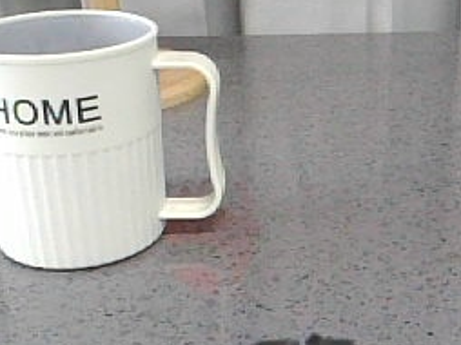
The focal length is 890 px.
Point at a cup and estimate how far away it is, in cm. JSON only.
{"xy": [75, 137], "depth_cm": 36.2}
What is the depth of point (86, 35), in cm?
41.8
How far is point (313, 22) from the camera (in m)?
0.744
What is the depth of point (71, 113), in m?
0.357
